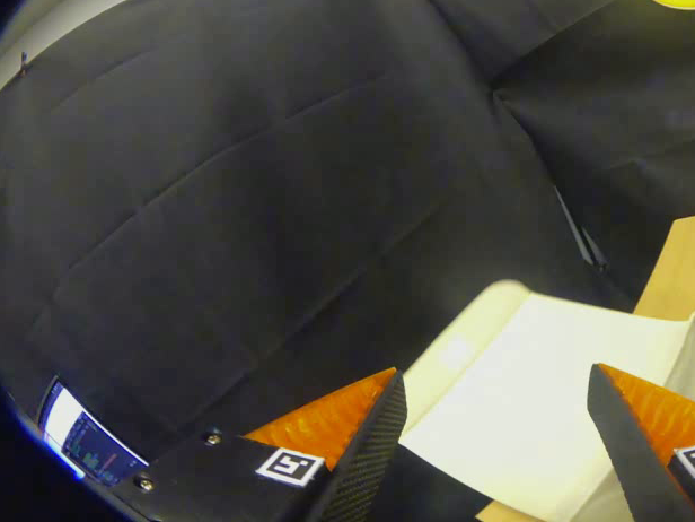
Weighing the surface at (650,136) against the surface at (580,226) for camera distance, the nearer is the surface at (650,136).
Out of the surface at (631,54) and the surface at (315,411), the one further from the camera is the surface at (631,54).
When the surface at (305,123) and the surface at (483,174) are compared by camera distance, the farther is the surface at (483,174).
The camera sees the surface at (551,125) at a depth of 75 centimetres.
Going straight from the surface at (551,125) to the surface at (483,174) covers 25 centimetres.
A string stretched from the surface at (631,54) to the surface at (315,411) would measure 84 centimetres.
